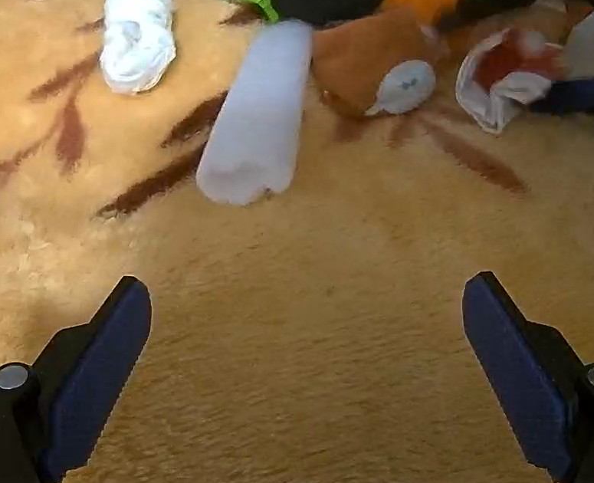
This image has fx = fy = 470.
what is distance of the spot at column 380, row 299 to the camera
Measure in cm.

13.9

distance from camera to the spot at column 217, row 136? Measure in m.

0.160

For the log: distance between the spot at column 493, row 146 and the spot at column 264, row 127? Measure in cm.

9.8

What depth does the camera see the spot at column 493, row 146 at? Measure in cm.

18.6

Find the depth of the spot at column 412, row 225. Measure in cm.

15.6

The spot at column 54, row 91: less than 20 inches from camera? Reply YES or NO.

YES

